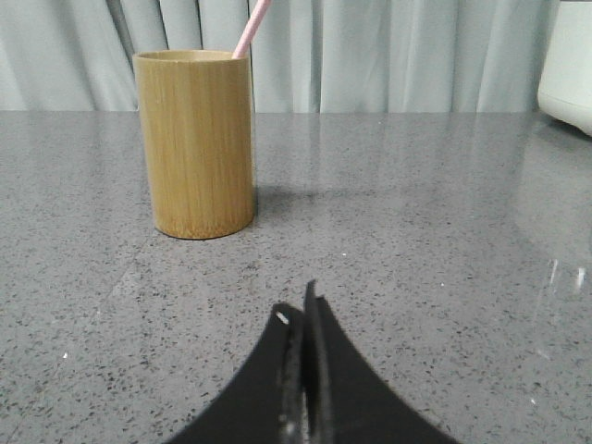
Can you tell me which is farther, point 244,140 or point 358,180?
point 358,180

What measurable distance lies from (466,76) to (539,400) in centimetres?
61.5

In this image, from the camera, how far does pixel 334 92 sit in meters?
0.737

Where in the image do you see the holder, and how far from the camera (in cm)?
[196, 144], 31.6 cm

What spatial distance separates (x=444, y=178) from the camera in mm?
469

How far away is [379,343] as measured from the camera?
24.1 centimetres

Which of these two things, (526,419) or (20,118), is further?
(20,118)

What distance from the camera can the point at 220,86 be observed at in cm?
30.6

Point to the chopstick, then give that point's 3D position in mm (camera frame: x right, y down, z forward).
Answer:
(251, 28), at (-30, -130, 324)

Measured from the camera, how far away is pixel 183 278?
11.77 inches

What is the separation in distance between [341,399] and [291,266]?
240 millimetres

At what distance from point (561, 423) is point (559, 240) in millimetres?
185

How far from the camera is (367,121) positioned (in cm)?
69.3

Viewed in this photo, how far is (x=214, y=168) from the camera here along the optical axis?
32.6cm

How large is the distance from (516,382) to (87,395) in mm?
199

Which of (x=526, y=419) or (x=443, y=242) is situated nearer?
(x=526, y=419)

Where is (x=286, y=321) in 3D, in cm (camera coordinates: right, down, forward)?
(-0.1, 2.4, 10.0)

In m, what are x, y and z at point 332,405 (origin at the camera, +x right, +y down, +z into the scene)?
(0.006, 0.030, 0.070)

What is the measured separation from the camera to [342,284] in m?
0.291
